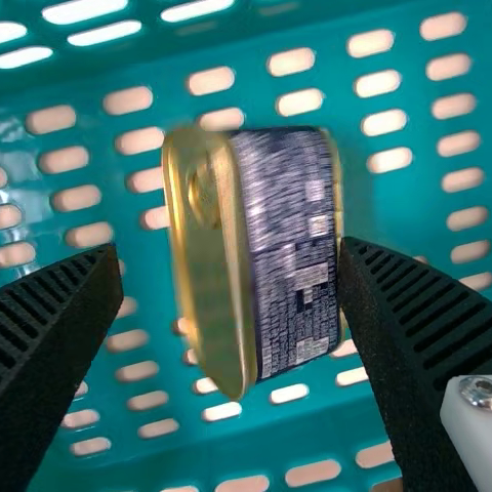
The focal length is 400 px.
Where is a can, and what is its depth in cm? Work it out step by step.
Location: (253, 195)
Edge pixels: (247, 130), (272, 376)
Span in the image = √((272 - 247)² + (376 - 130)²) = 247 px
True span ≈ 8.3 cm
Depth = focal length × true span / span in the image = 400 × 8.3 / 247 = 13.4 cm
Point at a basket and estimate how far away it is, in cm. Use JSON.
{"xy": [447, 101], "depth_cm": 17.0}
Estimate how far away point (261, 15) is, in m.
0.152
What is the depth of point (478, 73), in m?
0.168
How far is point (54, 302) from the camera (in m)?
0.098
